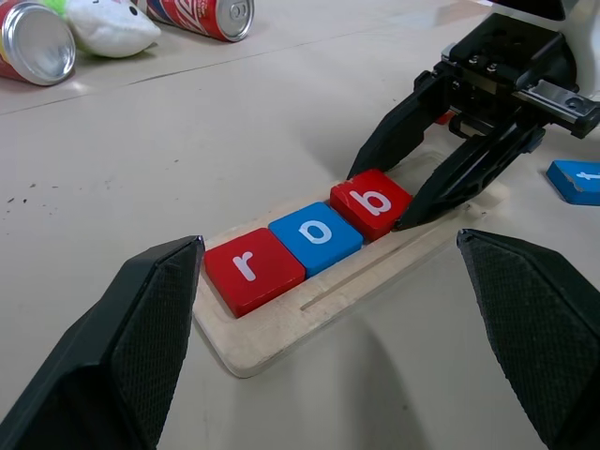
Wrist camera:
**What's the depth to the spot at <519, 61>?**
Roughly 15.4 cm

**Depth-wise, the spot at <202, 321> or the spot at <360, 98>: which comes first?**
The spot at <202, 321>

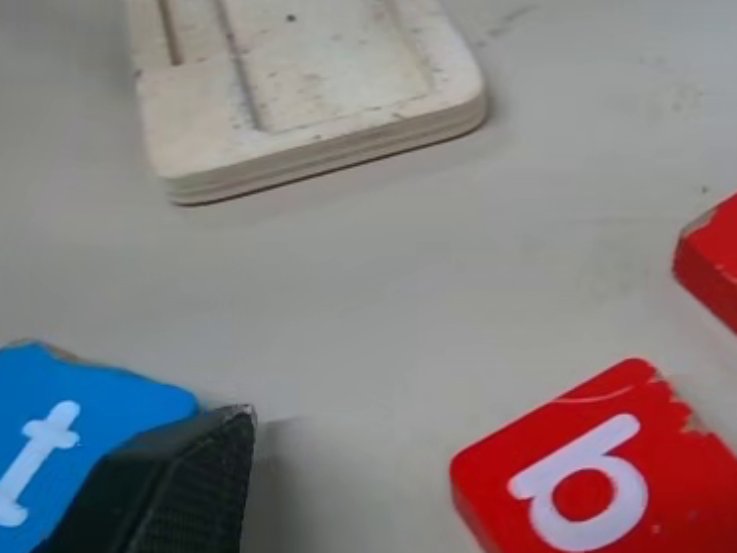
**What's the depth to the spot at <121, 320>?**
Roughly 11.9 cm

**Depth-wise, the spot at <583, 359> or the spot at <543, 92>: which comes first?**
The spot at <583, 359>

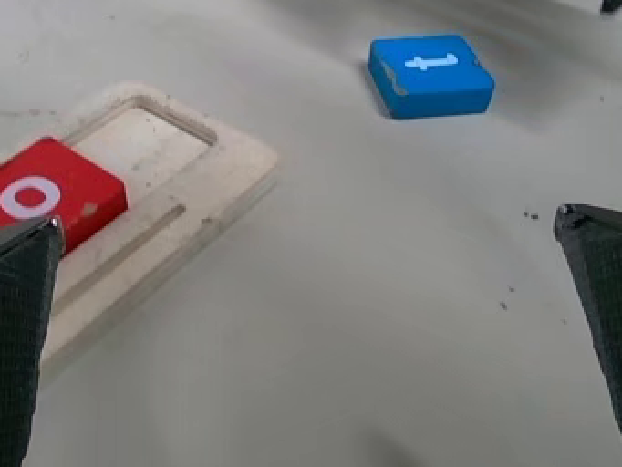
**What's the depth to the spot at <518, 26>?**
Roughly 25.4 cm

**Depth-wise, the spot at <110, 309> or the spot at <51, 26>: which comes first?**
The spot at <110, 309>

